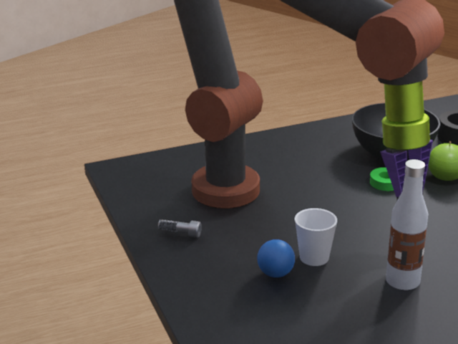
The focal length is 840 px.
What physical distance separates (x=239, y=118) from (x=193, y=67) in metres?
0.133

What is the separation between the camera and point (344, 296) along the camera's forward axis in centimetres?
144.4

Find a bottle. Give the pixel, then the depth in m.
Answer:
(408, 231), 1.403 m

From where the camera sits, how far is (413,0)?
142.2 centimetres

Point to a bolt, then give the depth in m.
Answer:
[182, 227], 1.606 m

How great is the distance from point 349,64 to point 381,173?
3.071 m

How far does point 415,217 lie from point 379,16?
334mm

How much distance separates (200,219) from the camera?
5.480ft

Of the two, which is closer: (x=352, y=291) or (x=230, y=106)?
(x=352, y=291)

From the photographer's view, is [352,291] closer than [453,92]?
Yes

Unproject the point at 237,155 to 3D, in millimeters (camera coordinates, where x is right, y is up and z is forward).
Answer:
(17, 34, 1687)

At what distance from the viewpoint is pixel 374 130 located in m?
1.958

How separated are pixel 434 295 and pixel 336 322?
18.9 centimetres

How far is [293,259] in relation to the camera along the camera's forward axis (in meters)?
1.472

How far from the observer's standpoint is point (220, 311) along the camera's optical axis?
1.412 meters

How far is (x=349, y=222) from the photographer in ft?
5.426

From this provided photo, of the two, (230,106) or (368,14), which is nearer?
(368,14)

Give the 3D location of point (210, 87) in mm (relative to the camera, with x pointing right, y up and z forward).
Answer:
(-35, 163, 1618)

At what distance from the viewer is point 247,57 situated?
4905 millimetres
